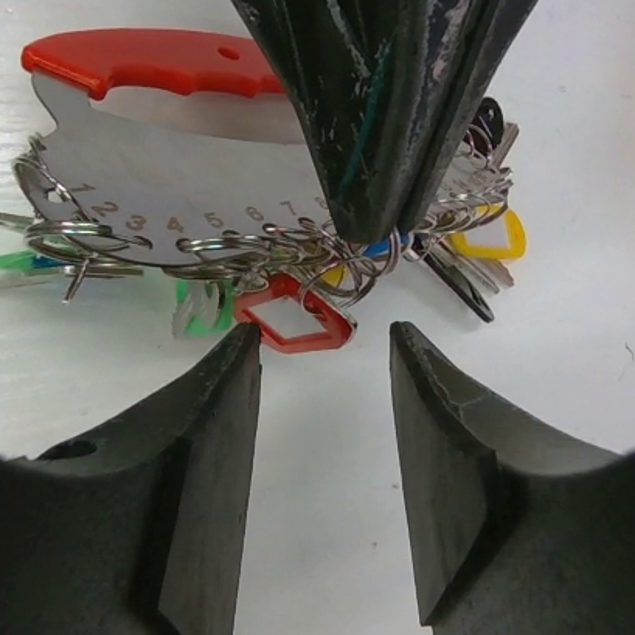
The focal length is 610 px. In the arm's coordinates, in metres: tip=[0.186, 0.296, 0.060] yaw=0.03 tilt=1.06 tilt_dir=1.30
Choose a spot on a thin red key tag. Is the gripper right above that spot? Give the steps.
Thin red key tag: pixel (283, 286)
Going straight down, the gripper lands at: (252, 331)
Error right in the picture ≈ -0.013 m, after correcting for the viewing angle (in raw pixels, the point is right of the landing spot)
Error up in the picture ≈ 0.011 m
Picture right, in the arm's axes = (cos(yaw), sin(yaw)) = (cos(0.03), sin(0.03)) = (1.000, 0.030)
Picture up, in the arm's axes = (-sin(yaw), cos(yaw)) = (-0.030, 1.000)
Move = error right · picture right + error up · picture up = -0.013 · (1.000, 0.030) + 0.011 · (-0.030, 1.000) = (-0.013, 0.011) m
Target = tip + move = (0.186, 0.296) + (-0.013, 0.011) = (0.173, 0.307) m
Length of the move = √((-0.013)² + 0.011²) = 0.017 m
Lined up (within 0.02 m)? 0.017 < 0.02, so yes
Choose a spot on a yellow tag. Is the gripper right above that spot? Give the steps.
Yellow tag: pixel (511, 247)
Going straight down, the gripper lands at: (252, 331)
Error right in the picture ≈ 0.105 m
Error up in the picture ≈ 0.033 m
Picture right, in the arm's axes = (cos(yaw), sin(yaw)) = (cos(0.03), sin(0.03)) = (1.000, 0.030)
Picture up, in the arm's axes = (-sin(yaw), cos(yaw)) = (-0.030, 1.000)
Move = error right · picture right + error up · picture up = 0.105 · (1.000, 0.030) + 0.033 · (-0.030, 1.000) = (0.104, 0.036) m
Target = tip + move = (0.186, 0.296) + (0.104, 0.036) = (0.290, 0.332) m
Length of the move = √(0.104² + 0.036²) = 0.110 m
Lined up (within 0.02 m)? 0.110 ≥ 0.02, so no
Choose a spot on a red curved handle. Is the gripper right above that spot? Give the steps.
Red curved handle: pixel (183, 61)
Going straight down, the gripper lands at: (252, 331)
Error right in the picture ≈ -0.030 m
Error up in the picture ≈ 0.075 m
Picture right, in the arm's axes = (cos(yaw), sin(yaw)) = (cos(0.03), sin(0.03)) = (1.000, 0.030)
Picture up, in the arm's axes = (-sin(yaw), cos(yaw)) = (-0.030, 1.000)
Move = error right · picture right + error up · picture up = -0.030 · (1.000, 0.030) + 0.075 · (-0.030, 1.000) = (-0.032, 0.074) m
Target = tip + move = (0.186, 0.296) + (-0.032, 0.074) = (0.154, 0.370) m
Length of the move = √((-0.032)² + 0.074²) = 0.081 m
Lined up (within 0.02 m)? 0.081 ≥ 0.02, so no
